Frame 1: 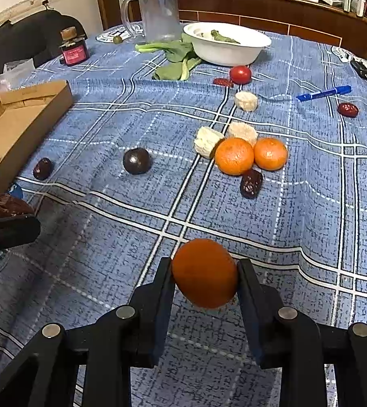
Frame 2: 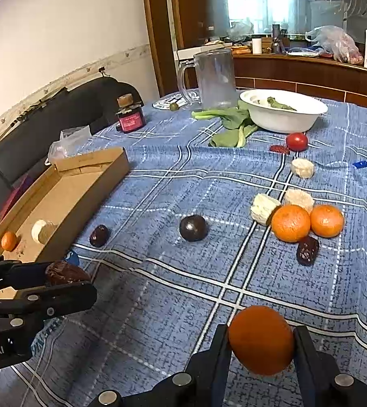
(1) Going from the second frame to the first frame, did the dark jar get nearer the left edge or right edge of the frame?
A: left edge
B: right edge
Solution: A: left edge
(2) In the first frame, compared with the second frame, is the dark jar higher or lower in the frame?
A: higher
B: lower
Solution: A: higher
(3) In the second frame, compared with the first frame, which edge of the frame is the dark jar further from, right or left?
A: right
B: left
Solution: B: left
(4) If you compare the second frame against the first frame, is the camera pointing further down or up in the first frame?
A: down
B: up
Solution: A: down
